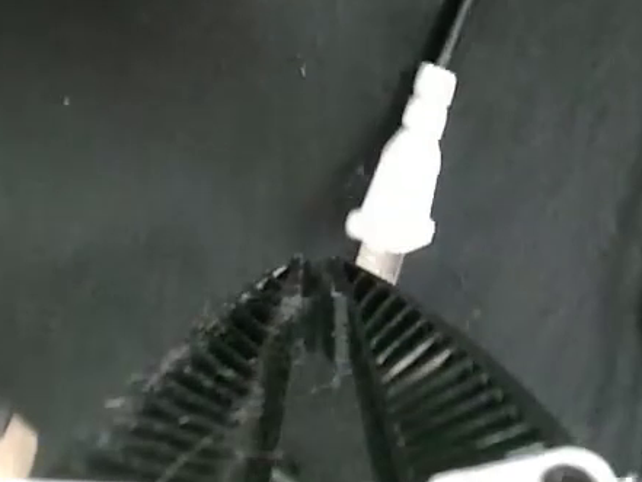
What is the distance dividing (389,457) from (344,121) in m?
0.08

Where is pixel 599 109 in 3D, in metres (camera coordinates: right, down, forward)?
(0.066, -0.031, 0.152)

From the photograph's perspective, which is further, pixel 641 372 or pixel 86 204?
pixel 641 372

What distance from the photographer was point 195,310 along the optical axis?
16.8 cm

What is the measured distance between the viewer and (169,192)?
153mm

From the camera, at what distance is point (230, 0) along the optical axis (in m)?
0.14

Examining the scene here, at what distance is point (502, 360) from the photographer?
0.599 ft

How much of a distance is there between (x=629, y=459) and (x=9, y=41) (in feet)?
0.66

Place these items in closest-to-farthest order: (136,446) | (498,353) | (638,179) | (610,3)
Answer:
(136,446) → (610,3) → (638,179) → (498,353)

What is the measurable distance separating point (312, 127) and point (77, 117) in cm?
5.0

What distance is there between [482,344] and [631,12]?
0.09 metres

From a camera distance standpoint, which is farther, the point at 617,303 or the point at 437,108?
the point at 617,303

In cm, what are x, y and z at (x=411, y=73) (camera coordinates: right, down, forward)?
(2.0, -3.7, 14.5)

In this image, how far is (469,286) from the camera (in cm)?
17.1

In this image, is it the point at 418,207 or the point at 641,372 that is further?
the point at 641,372

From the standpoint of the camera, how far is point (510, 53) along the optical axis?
0.14m

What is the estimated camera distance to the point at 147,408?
0.10 metres

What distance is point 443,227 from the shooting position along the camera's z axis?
0.536 ft

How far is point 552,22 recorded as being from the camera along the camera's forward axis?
142 mm

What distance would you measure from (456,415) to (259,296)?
4.3 cm

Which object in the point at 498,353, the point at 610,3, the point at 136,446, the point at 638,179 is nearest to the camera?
the point at 136,446

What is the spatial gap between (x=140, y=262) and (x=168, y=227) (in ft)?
0.04

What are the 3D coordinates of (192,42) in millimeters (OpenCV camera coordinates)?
(-27, -42, 138)
